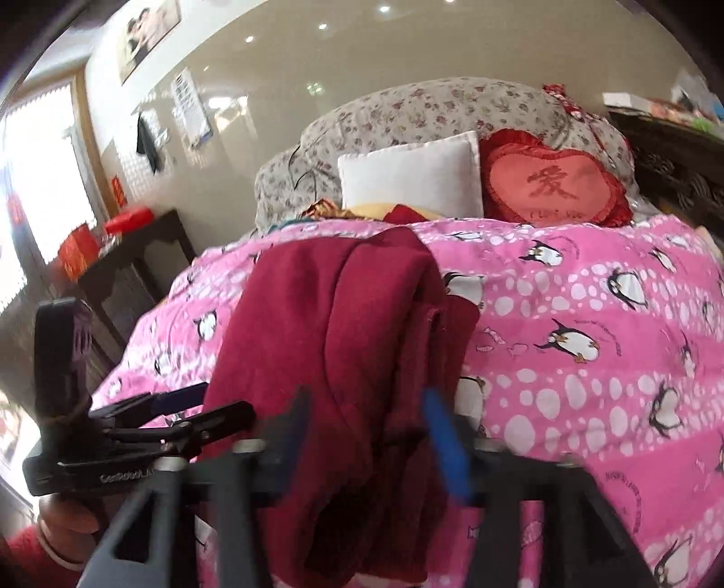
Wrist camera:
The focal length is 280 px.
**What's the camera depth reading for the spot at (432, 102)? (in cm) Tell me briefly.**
Roughly 61.5 cm.

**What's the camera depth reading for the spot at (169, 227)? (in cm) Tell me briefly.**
Roughly 143.8 cm.

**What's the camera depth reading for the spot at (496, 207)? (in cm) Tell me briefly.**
Roughly 61.9 cm.

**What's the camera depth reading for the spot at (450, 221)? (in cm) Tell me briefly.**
Roughly 45.0 cm.

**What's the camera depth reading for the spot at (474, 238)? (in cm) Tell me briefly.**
Roughly 33.6 cm.

